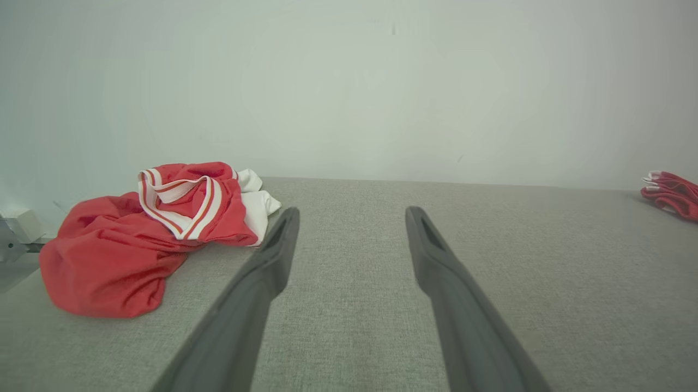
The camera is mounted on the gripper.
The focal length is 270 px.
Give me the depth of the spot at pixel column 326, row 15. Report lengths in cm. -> 49.6cm
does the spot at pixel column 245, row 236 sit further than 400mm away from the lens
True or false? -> false
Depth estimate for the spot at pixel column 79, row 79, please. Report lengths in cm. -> 53.1cm
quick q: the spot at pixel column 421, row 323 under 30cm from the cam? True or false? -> true
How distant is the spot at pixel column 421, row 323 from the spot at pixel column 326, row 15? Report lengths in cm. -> 55.7cm
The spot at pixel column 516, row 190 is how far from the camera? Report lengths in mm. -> 447mm
